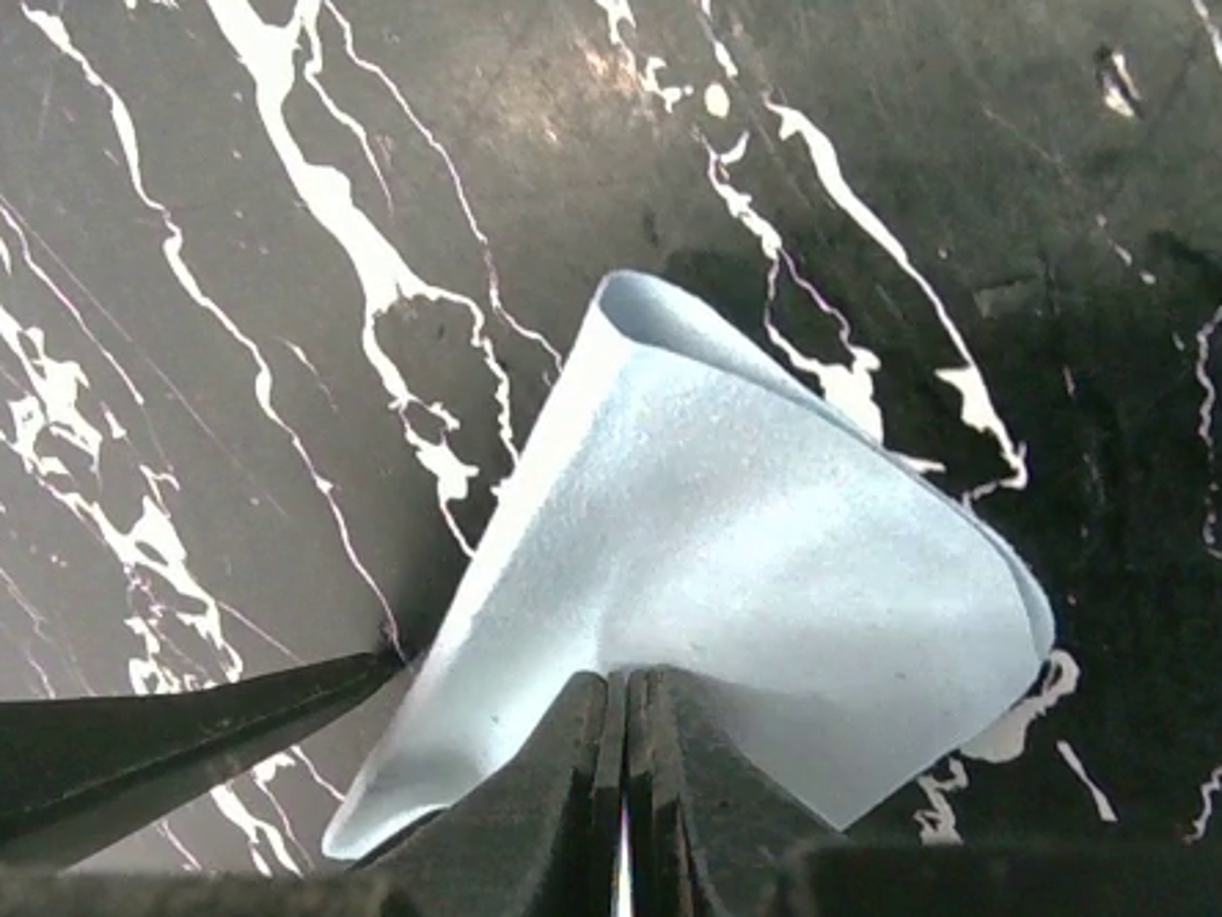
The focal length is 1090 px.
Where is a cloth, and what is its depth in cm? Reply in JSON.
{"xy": [697, 519], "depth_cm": 13.2}
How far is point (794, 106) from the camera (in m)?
0.10
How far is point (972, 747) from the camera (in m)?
0.13
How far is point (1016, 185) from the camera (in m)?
0.10
